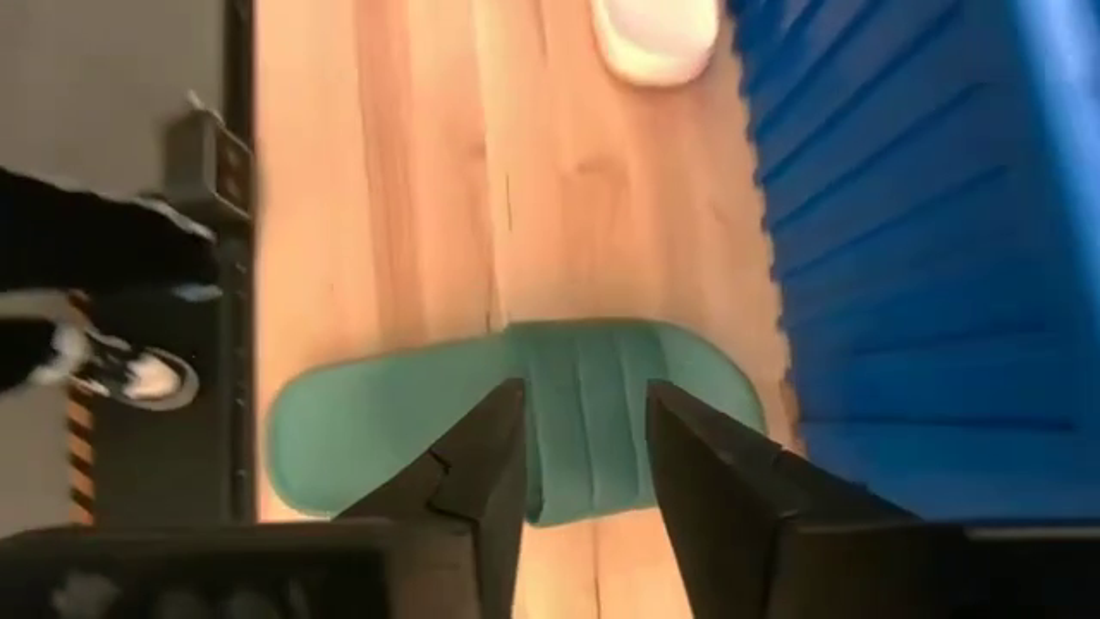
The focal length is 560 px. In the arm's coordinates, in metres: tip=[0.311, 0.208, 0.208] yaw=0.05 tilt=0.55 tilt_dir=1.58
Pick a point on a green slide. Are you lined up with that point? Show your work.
Green slide: at (361, 413)
Spot straight below the gripper: (560, 409)
Offset right in the picture ≈ -0.102 m
Offset up in the picture ≈ -0.002 m
Picture right, in the arm's axes = (cos(yaw), sin(yaw)) = (cos(0.05), sin(0.05)) = (0.999, 0.050)
Picture up, in the arm's axes = (-sin(yaw), cos(yaw)) = (-0.050, 0.999)
Move = offset right × picture right + offset up × picture up = -0.102 × (0.999, 0.050) + (-0.002) × (-0.050, 0.999) = (-0.102, -0.007) m
Target = tip + move = (0.311, 0.208) + (-0.102, -0.007) = (0.209, 0.201) m
Length of the move = √((-0.102)² + (-0.007)²) = 0.102 m
Lined up (within 0.02 m)? 0.102 ≥ 0.02, so no
